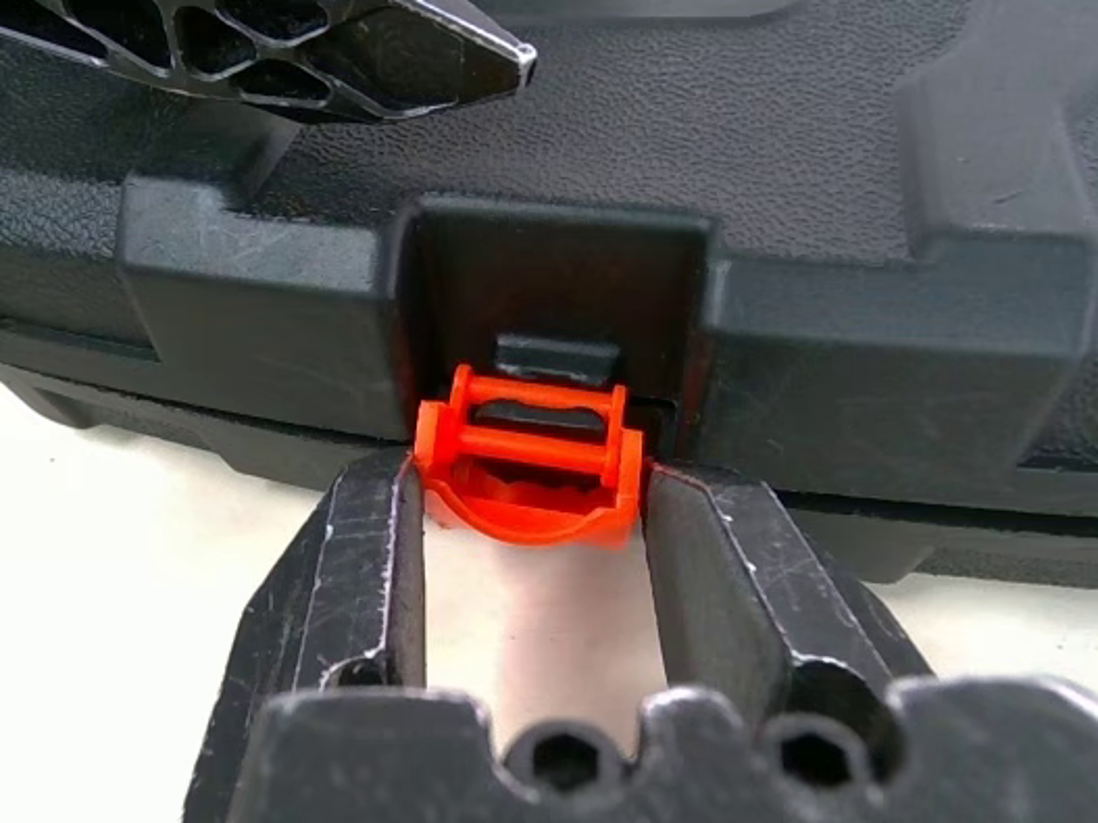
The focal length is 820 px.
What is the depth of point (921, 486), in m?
0.09
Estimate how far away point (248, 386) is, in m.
0.11
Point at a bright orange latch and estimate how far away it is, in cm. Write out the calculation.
Location: (532, 488)
Edges: (415, 445), (640, 474)
Apparent size = sqrt((640 - 415)^2 + (474 - 445)^2) = 227 px
Physical size ≈ 2.8 cm
Depth = focal length * physical size / apparent size = 820 * 2.8 / 227 = 10.1 cm
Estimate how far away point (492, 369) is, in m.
0.11
